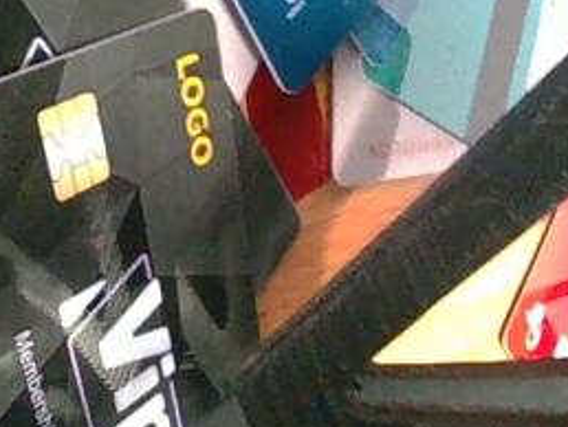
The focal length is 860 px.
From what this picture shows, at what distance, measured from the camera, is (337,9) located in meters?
0.133

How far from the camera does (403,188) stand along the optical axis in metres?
0.158

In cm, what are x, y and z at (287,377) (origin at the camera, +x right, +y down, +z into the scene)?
(0.0, 2.1, 11.4)

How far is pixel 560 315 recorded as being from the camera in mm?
210

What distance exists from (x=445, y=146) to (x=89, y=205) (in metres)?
0.083

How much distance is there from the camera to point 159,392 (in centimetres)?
11.7

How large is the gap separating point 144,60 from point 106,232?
0.070 ft

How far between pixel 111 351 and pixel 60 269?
15 millimetres

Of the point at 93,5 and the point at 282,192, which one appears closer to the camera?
the point at 93,5

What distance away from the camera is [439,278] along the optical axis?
4.16 inches

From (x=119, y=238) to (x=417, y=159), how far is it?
70 mm

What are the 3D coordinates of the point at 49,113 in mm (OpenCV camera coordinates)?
(-26, -11, 95)

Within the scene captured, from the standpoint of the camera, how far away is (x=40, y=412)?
10.3 centimetres

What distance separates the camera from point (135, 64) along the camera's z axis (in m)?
0.103

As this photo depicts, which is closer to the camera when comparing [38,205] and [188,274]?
[38,205]

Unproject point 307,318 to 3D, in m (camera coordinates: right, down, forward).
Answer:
(0.003, 0.014, 0.113)

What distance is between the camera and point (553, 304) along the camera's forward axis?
0.678ft

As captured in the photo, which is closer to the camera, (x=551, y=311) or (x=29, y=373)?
(x=29, y=373)

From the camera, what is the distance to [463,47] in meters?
0.164

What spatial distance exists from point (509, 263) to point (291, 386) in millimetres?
92

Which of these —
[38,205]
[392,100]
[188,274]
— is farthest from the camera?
[392,100]

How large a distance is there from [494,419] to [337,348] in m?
0.021

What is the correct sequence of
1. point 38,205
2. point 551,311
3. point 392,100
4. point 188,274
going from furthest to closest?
point 551,311, point 392,100, point 188,274, point 38,205
